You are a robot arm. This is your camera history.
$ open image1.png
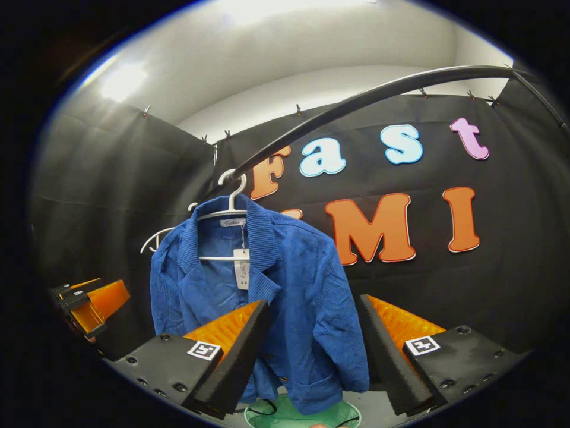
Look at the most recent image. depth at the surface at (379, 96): 145 mm
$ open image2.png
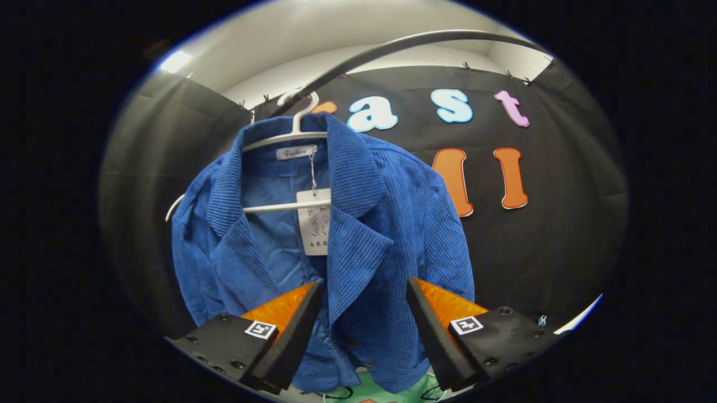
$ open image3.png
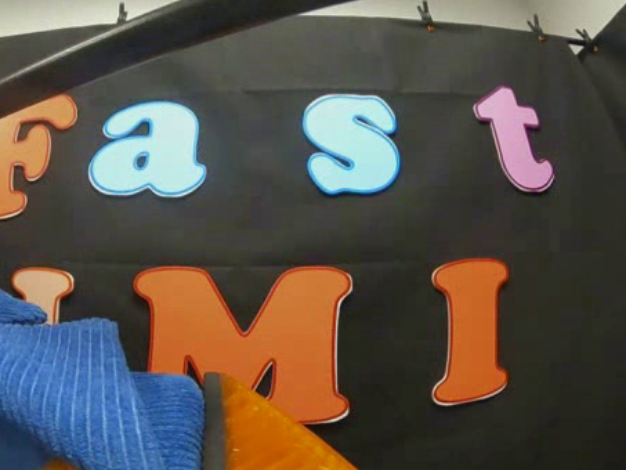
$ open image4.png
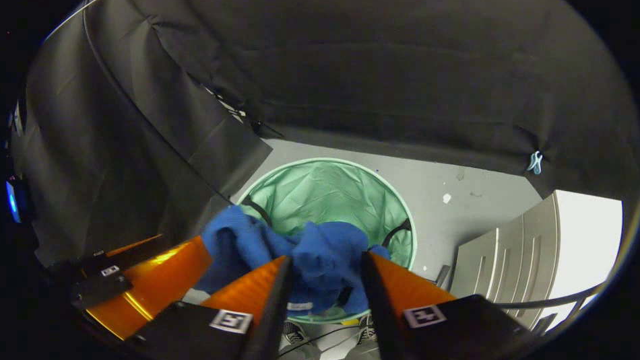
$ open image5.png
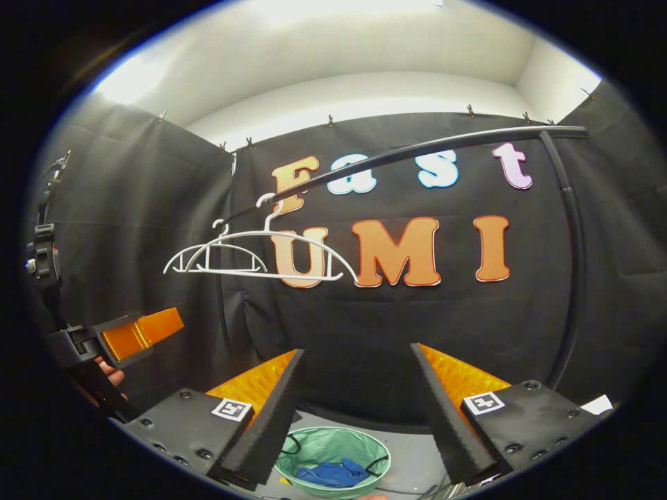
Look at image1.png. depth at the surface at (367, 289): 726 mm
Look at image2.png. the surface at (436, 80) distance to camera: 709 mm
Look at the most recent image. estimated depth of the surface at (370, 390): 960 mm
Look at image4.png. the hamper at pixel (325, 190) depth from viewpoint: 599 mm
